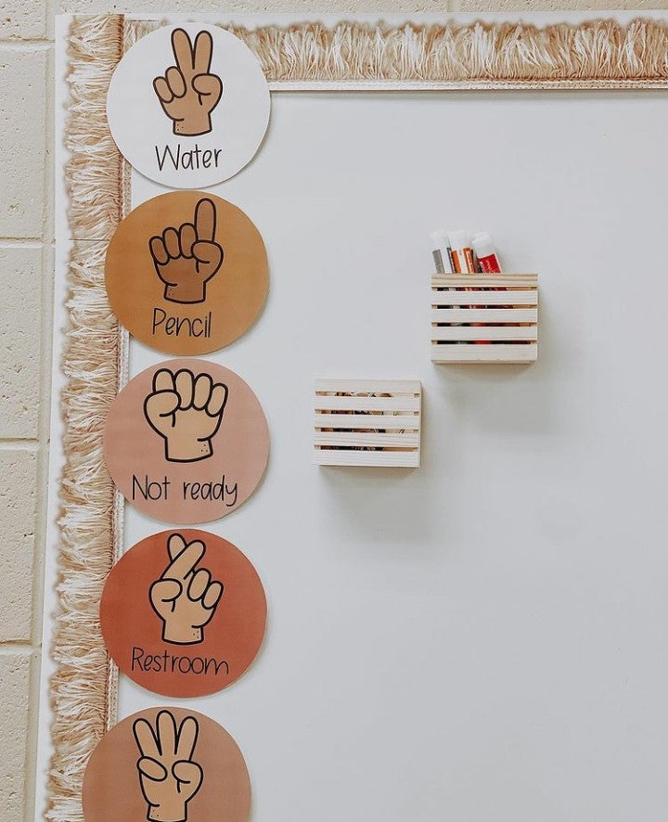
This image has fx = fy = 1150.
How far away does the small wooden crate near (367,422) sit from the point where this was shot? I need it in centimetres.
Maybe 110.2 centimetres.
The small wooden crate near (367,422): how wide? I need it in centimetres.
I'd estimate 10.2 centimetres.
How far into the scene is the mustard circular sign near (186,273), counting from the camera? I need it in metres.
Estimated at 1.164 metres.
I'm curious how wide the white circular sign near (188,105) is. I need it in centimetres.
My estimate is 16.5 centimetres.
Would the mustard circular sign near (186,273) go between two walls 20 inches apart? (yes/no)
yes
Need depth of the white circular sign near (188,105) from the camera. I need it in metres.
That's 1.161 metres.
